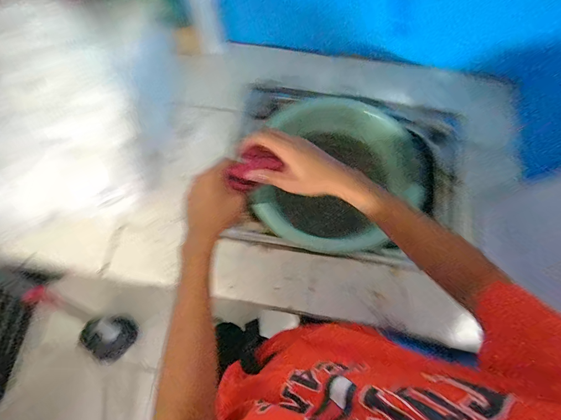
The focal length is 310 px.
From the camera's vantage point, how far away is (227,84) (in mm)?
704

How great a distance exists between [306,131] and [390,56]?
0.251m

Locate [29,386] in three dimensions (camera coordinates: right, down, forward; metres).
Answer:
(-1.017, 0.715, 1.267)

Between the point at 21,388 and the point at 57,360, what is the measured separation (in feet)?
0.515

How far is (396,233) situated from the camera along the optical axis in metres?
0.424

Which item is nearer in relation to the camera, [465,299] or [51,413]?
[465,299]

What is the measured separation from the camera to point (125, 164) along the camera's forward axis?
582mm

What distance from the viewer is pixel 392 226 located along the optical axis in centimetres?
42.3

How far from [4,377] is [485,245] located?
5.755ft

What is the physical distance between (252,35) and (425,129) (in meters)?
0.454

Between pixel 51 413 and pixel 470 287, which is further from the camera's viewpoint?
pixel 51 413

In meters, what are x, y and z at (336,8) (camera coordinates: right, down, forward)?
(0.117, -0.424, 0.658)

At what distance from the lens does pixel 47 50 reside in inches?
17.27

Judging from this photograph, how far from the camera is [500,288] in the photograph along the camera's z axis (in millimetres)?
368

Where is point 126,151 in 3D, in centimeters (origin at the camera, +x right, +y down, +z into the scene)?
(-28.7, -10.9, 58.4)

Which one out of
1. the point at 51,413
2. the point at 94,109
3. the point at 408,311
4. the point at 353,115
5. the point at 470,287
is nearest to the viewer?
the point at 470,287

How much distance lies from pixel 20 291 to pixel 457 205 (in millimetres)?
1653

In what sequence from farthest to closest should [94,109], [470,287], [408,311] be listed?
[408,311], [94,109], [470,287]

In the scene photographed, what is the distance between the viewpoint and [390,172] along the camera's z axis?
728mm

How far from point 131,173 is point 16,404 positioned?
131.3cm

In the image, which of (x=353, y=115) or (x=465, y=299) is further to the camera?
(x=353, y=115)

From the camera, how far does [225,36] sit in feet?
2.230

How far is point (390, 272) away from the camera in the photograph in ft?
1.960
